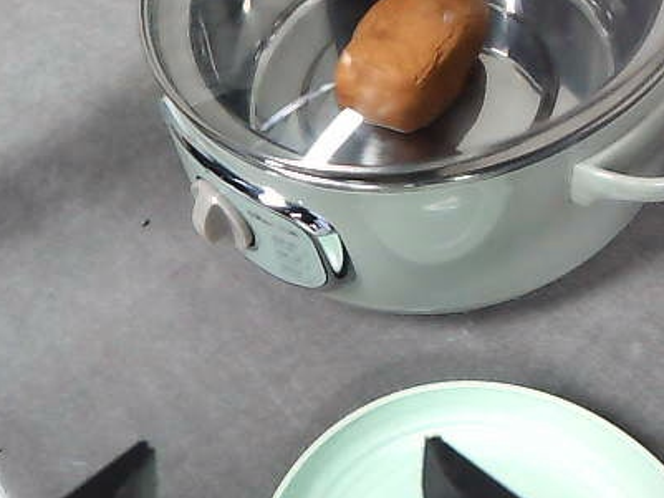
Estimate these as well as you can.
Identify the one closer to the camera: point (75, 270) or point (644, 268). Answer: point (644, 268)
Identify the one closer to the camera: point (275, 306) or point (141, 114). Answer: point (275, 306)
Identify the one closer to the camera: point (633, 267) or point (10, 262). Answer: point (633, 267)
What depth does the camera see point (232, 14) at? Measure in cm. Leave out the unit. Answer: 40.3
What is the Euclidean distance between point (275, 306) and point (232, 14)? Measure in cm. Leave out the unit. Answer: 15.9
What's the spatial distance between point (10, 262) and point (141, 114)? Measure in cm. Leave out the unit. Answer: 12.9
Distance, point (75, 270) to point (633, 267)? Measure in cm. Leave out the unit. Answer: 31.5
